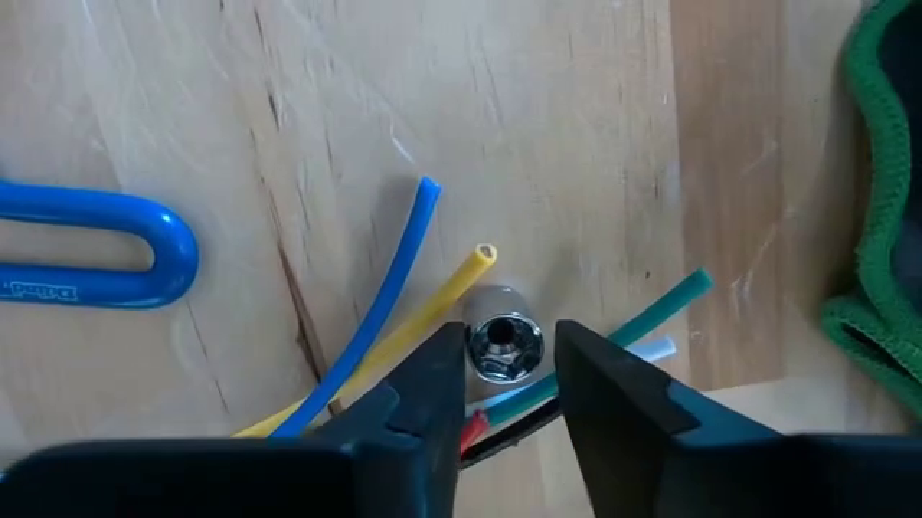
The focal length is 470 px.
Must the end effector translate rightward to align with the blue-handled hex key? (Y/N) -> N.
the depth at the small chrome cylinder? A rough figure will do. -> Approximately 10 centimeters.
How far above or below the gripper's pointing line does the blue-handled hex key sit in the in-hand camera? A rough figure will do. -> Up: 3 centimeters.
